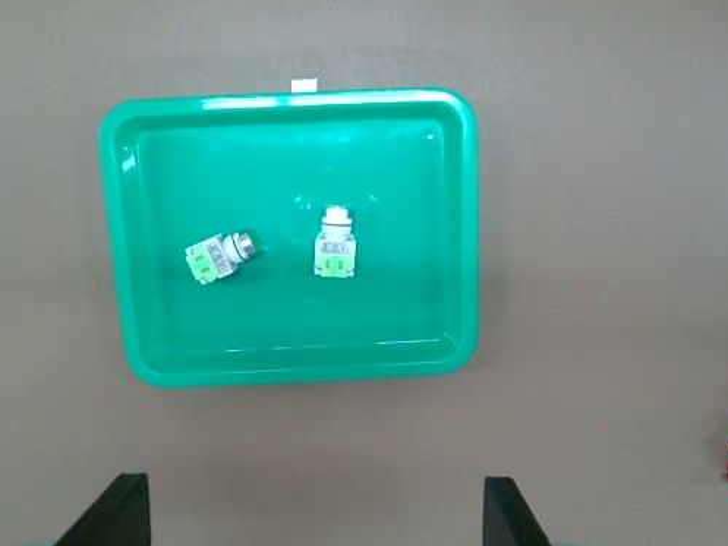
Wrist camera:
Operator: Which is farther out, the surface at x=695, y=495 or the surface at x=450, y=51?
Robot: surface at x=695, y=495
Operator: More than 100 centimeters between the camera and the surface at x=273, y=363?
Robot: nope
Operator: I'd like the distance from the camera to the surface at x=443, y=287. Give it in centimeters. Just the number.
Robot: 55.9
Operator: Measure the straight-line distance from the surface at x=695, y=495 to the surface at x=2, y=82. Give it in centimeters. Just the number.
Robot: 81.5
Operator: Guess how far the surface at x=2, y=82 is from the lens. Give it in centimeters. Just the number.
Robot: 50.5
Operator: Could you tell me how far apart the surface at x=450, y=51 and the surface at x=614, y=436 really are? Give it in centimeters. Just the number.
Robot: 42.8
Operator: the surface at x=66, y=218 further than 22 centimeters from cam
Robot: yep
